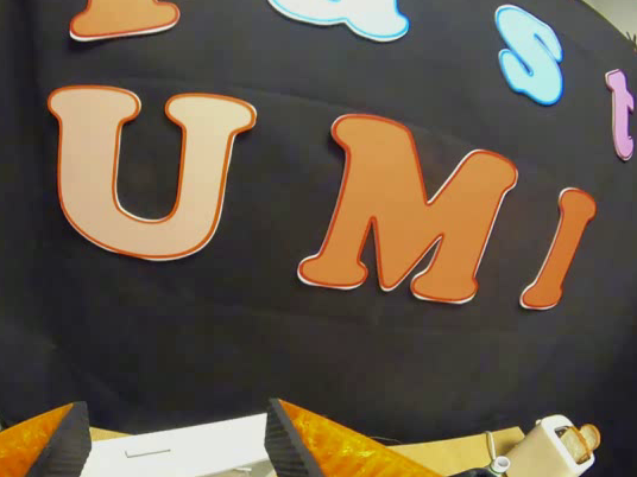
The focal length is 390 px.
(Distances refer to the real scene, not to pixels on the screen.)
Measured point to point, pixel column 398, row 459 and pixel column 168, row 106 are 548 mm apart.
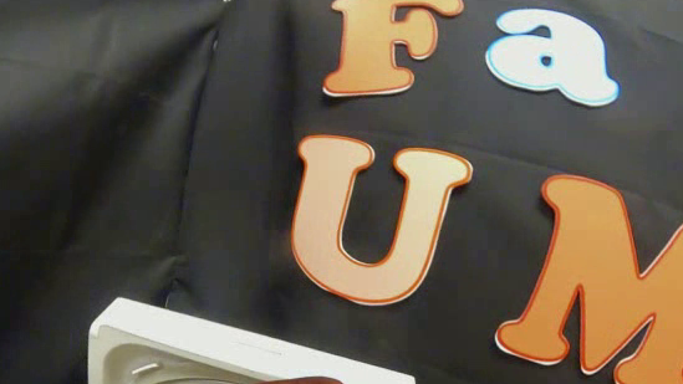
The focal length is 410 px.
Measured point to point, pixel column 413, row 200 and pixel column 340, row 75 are 321 mm apart.
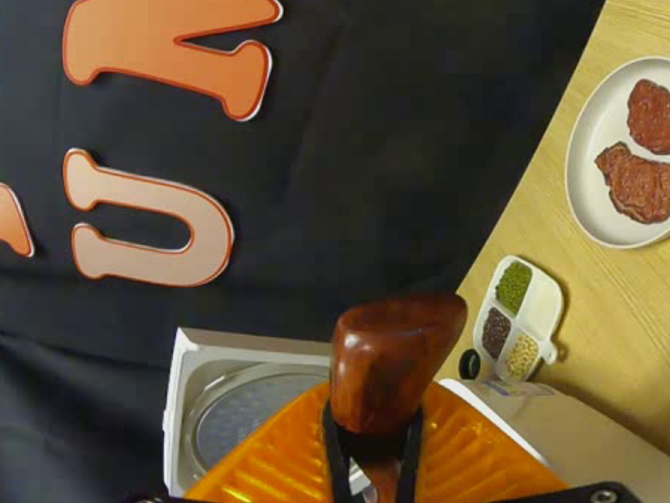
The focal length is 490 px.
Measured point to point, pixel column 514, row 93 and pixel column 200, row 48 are 440 mm apart.
